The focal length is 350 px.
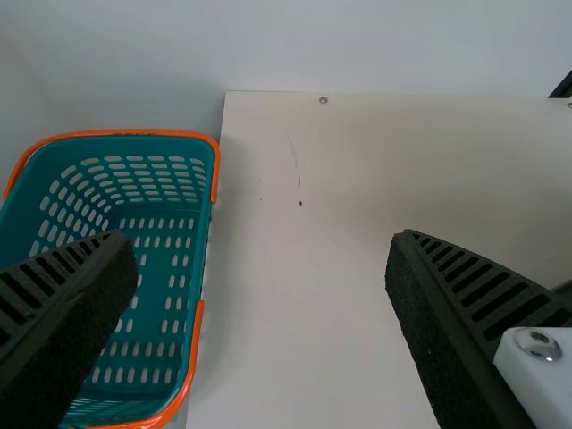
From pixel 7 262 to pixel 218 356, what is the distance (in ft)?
0.964

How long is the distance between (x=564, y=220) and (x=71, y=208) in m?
0.751

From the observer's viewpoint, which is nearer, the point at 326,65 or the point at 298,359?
the point at 298,359

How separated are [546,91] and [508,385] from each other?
0.722 metres

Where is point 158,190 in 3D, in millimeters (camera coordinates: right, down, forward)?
(-232, -33, 635)

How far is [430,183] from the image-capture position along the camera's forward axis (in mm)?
534

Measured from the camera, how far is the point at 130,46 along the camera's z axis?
0.544m

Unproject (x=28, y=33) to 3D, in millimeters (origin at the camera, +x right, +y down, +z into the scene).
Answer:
(-391, -266, 525)

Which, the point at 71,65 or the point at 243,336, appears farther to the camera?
the point at 71,65

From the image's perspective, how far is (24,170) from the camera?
468 mm

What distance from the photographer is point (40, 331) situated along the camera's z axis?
0.072 m

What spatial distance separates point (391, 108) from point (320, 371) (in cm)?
43.8

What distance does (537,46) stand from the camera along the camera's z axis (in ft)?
1.740

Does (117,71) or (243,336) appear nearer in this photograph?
(243,336)

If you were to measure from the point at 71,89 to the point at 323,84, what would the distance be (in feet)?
1.472

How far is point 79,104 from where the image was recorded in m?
0.646

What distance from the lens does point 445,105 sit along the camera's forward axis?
23.95 inches

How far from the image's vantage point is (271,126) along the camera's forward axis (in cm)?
58.4

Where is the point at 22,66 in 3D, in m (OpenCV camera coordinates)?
(-0.429, -0.232, 0.563)

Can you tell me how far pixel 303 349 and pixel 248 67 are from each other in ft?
1.453

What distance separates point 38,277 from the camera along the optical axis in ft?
0.277
